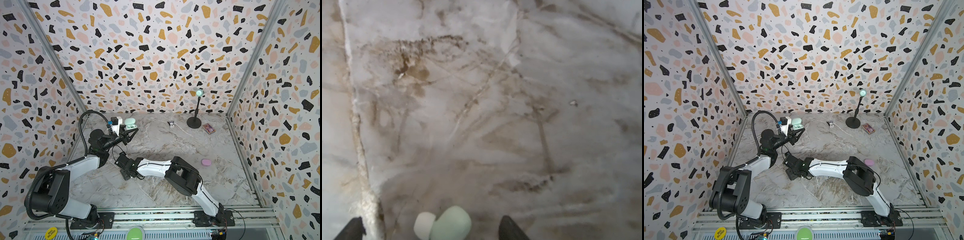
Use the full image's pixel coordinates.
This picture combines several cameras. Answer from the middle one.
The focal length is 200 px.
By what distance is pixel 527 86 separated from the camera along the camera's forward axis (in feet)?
0.385

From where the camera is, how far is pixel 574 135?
0.120 metres

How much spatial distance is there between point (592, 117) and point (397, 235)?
117mm

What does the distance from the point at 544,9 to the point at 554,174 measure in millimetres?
82

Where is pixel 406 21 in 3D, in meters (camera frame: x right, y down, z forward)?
(-0.043, -0.052, 0.107)

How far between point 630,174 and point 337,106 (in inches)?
6.18

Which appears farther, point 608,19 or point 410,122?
point 608,19

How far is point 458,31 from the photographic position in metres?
0.112

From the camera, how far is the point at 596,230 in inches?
4.72

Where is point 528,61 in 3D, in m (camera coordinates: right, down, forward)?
(0.023, -0.030, 0.118)

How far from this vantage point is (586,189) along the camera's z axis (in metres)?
0.120

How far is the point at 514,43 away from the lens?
0.117 m

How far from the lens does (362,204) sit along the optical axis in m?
0.099

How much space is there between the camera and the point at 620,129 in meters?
0.124

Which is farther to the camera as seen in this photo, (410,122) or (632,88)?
(632,88)

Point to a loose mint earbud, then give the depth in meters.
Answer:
[450, 231], 0.095 meters

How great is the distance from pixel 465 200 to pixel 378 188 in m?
0.047
